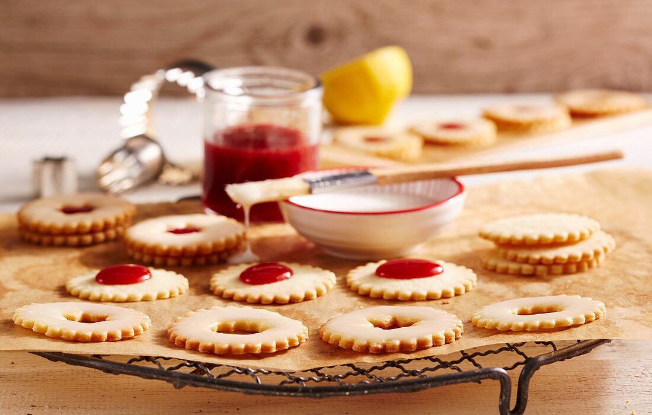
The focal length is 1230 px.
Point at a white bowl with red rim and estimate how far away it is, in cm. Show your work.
Location: (375, 216)
Edges: (290, 223), (461, 208)
Size in pixels = √((461 - 290)² + (223 - 208)²) = 172 px
Real size ≈ 8.5 cm
Distance from the camera = focal length · real size / size in pixels = 1230 · 8.5 / 172 = 60.8 cm
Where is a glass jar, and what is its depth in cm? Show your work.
Location: (258, 131)
Edges: (222, 214), (285, 68)
Size in pixels = √((285 - 222)² + (214 - 68)²) = 159 px
Real size ≈ 8.7 cm
Distance from the camera = focal length · real size / size in pixels = 1230 · 8.7 / 159 = 67.3 cm
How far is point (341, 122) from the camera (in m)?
0.903
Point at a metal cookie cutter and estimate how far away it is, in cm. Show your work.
Location: (141, 136)
Edges: (118, 192), (180, 62)
Size in pixels = √((180 - 118)² + (192 - 62)²) = 144 px
Real size ≈ 9.2 cm
Distance from the camera = focal length · real size / size in pixels = 1230 · 9.2 / 144 = 78.6 cm
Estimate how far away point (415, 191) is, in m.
0.658
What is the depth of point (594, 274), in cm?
59.3
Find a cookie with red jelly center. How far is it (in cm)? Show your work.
Location: (411, 279)
Edges: (346, 279), (476, 279)
Size in pixels = 476 - 346 = 130 px
Real size ≈ 6.2 cm
Distance from the camera = focal length · real size / size in pixels = 1230 · 6.2 / 130 = 58.7 cm
